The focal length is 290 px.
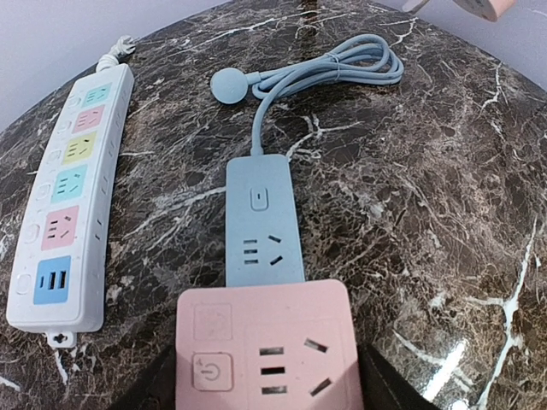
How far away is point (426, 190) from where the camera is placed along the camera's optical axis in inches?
8.45

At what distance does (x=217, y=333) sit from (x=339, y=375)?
4.1 centimetres

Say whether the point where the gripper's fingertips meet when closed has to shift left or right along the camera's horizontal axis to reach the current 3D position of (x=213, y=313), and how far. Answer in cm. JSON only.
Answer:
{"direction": "left", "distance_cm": 2.0}

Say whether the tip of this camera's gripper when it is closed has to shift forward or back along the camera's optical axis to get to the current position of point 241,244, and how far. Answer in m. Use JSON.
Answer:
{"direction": "forward", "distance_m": 0.078}

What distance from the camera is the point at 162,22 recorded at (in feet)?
1.456

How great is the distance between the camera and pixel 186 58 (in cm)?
34.7

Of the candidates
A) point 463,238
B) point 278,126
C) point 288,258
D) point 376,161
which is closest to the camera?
point 288,258

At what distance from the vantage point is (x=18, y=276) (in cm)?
16.1

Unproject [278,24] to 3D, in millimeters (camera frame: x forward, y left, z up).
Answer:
(391, -18, 279)

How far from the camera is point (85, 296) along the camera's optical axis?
0.157 metres

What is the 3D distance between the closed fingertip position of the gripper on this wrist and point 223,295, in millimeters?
29

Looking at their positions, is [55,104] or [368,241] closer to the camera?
[368,241]

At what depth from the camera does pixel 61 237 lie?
17.7cm

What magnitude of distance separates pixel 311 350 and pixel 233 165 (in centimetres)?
14.6

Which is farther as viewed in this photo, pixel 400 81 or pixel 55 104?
pixel 55 104

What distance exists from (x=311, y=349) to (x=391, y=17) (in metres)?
0.540

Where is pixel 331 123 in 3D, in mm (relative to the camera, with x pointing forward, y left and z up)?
(260, -60, 77)

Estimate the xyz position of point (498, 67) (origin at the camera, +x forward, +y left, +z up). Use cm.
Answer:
(33.0, -37.3, 22.4)

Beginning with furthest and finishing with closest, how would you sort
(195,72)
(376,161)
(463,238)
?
(195,72)
(376,161)
(463,238)

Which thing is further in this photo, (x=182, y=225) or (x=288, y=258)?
(x=182, y=225)

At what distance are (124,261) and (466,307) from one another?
0.248 meters

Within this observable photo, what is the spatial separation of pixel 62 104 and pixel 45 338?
31.5cm

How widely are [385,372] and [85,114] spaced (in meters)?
0.321

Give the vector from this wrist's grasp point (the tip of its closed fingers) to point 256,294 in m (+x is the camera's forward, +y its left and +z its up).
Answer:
(0.003, 0.006, 0.025)

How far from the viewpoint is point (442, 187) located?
0.706 feet

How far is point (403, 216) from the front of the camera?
0.669 feet

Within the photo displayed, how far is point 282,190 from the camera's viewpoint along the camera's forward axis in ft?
0.618
